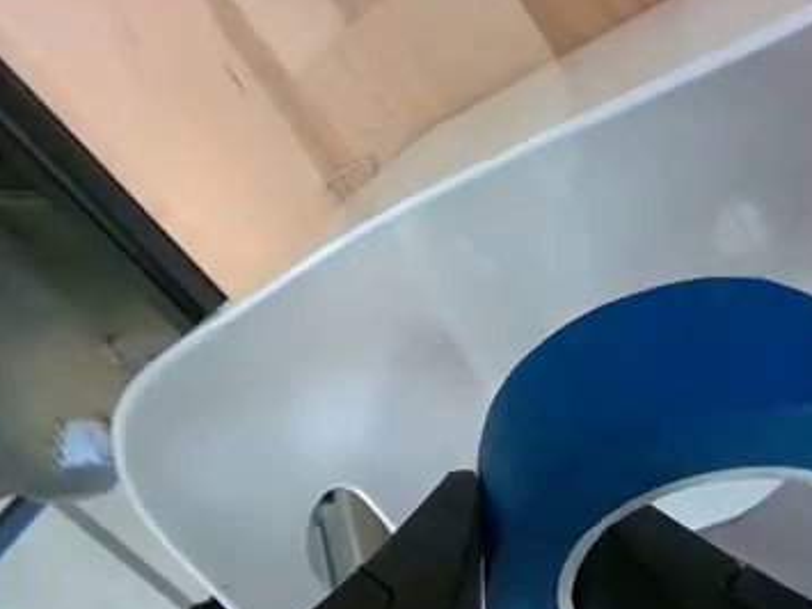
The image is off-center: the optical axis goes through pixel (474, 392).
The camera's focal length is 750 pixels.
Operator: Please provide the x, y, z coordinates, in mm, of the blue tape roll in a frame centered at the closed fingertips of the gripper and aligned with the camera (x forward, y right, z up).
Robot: -23, 18, 19
